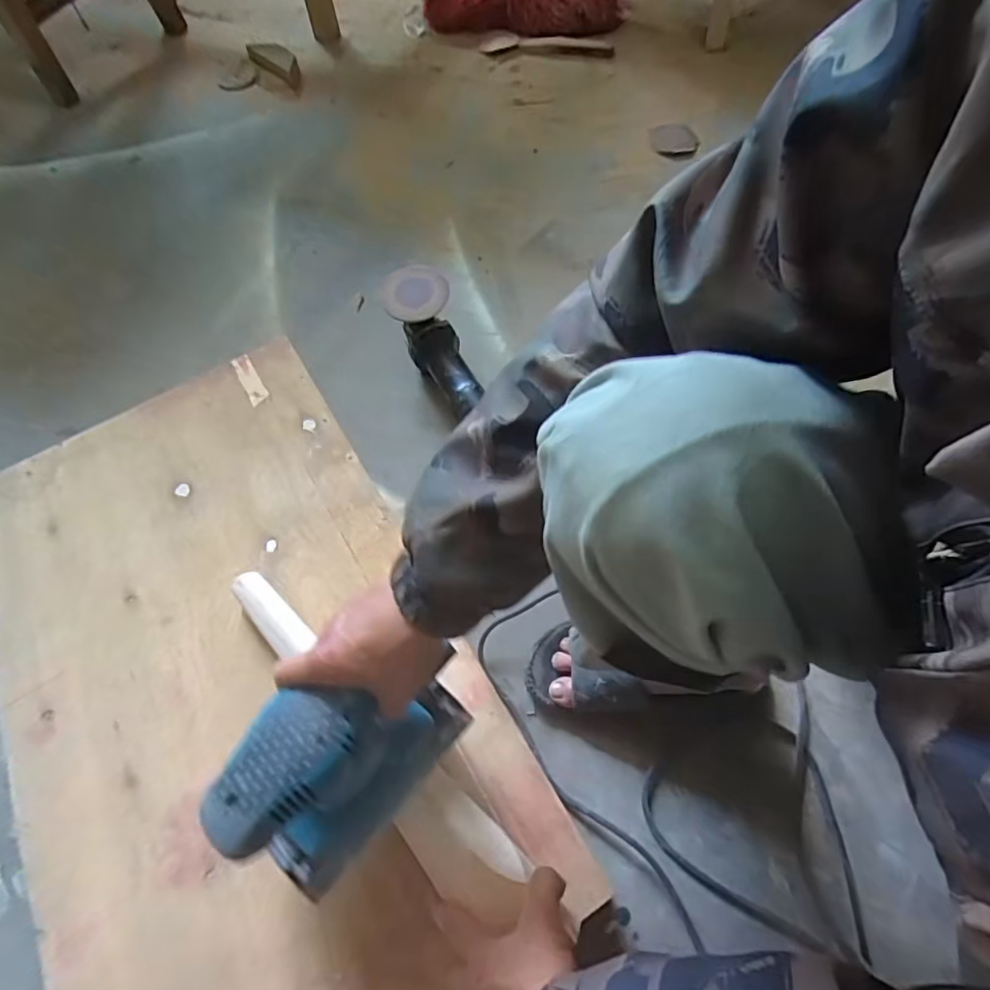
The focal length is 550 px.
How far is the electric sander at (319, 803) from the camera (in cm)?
41.7
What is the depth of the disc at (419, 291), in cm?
77.1
